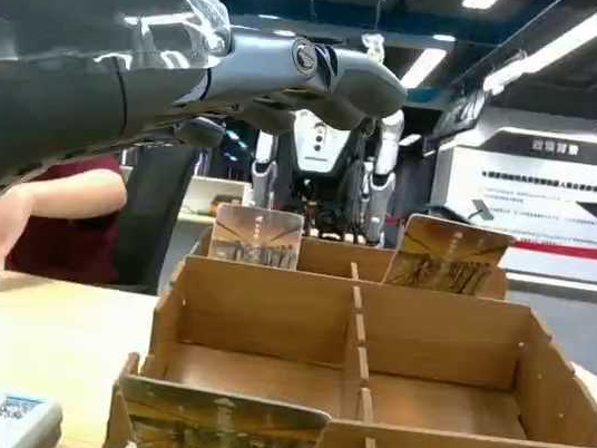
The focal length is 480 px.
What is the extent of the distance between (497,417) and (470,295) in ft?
0.218

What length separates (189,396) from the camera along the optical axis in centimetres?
12.0

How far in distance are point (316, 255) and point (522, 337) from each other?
0.127 m

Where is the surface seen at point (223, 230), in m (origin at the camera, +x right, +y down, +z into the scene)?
(-0.047, 0.004, 0.297)

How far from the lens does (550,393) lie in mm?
240

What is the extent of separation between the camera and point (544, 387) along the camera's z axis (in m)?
0.247

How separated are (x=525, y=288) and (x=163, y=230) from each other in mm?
4498

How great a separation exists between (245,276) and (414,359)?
109 mm

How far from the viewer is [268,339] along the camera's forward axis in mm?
278

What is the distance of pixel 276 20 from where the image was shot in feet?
13.278

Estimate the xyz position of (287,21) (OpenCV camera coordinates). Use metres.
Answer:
(-0.096, -1.700, 4.055)

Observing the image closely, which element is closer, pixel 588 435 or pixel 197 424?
pixel 197 424

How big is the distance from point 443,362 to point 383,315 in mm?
44

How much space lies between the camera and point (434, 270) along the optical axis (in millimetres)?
268

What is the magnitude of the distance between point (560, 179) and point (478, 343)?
5300mm

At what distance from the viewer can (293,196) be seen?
237.2 cm

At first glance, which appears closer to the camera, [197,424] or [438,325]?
[197,424]

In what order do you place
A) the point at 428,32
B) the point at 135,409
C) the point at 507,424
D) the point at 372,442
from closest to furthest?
the point at 135,409 < the point at 372,442 < the point at 507,424 < the point at 428,32

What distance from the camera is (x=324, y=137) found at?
2.184 meters

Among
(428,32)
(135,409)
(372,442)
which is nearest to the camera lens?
(135,409)

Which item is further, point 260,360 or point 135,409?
point 260,360

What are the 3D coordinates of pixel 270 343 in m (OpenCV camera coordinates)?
(-0.017, 0.071, 0.278)

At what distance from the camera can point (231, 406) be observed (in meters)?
0.122
